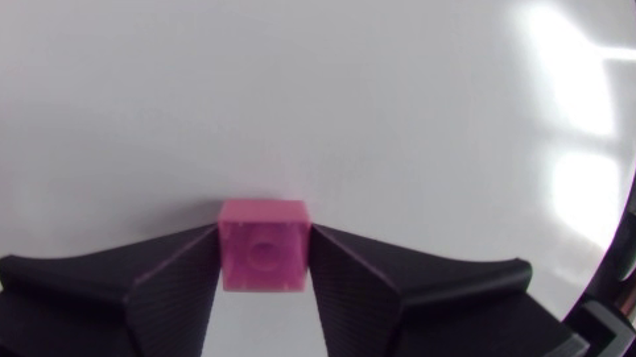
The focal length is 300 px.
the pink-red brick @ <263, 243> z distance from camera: 4.0 in
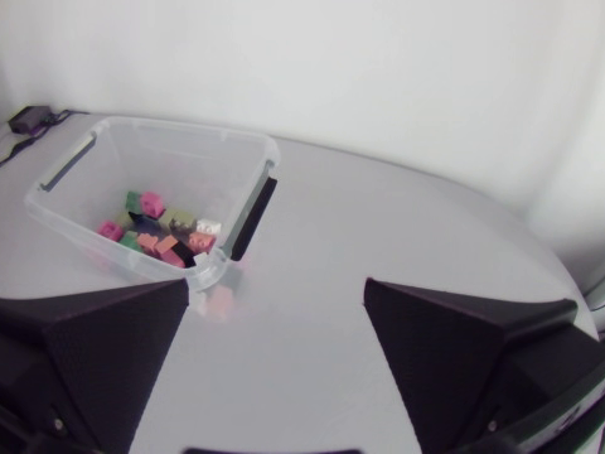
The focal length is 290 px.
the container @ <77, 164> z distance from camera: 11.9 in
